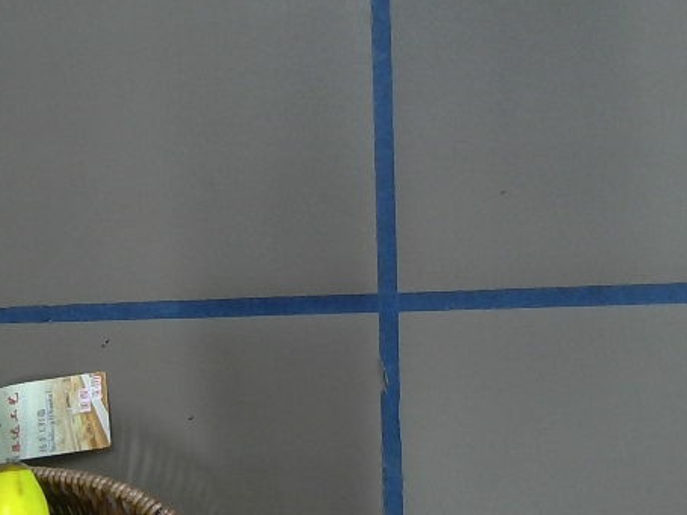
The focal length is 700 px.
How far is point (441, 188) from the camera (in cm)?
36.1
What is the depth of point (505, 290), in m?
0.354
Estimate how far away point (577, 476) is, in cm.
34.5
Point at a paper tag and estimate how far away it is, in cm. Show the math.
Pixel: (52, 417)
Endpoints: (44, 379), (55, 454)
Apparent size = sqrt((55 - 44)^2 + (454 - 379)^2) = 76 px
True size ≈ 4.2 cm
Distance from the camera = focal length * true size / apparent size = 700 * 4.2 / 76 = 38.7 cm
